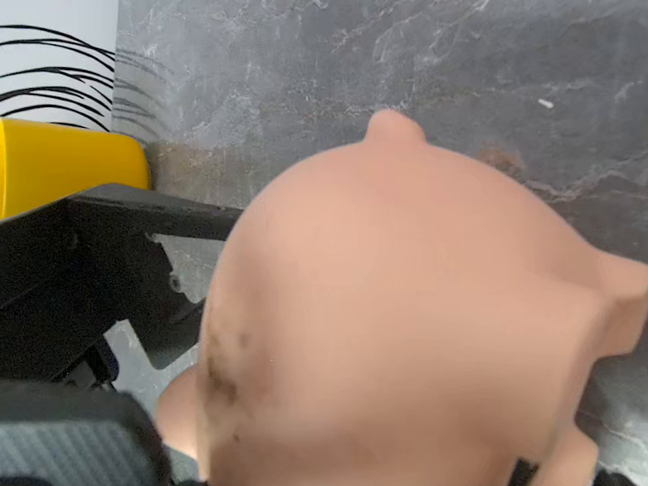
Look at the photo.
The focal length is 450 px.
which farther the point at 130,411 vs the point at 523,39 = point at 523,39
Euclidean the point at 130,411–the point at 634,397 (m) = 0.127
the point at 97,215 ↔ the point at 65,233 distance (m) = 0.011
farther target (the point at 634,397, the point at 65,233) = point at 65,233
